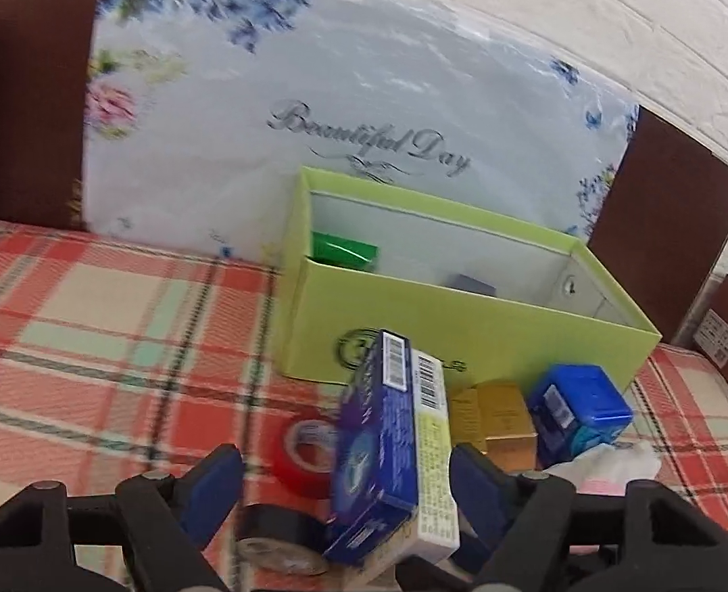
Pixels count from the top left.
Question: Give the depth of the spot at pixel (31,310) relative to the camera. (Unit: m) Number only.
Answer: 0.291

Question: What's the distance from my viewpoint to the spot at pixel (125,446)? (Unit: m) Number only.
Answer: 0.235

Question: Based on this photo, what's the distance between the spot at pixel (125,446) and the spot at pixel (31,310)? (Unit: m) Number only.
Answer: 0.137

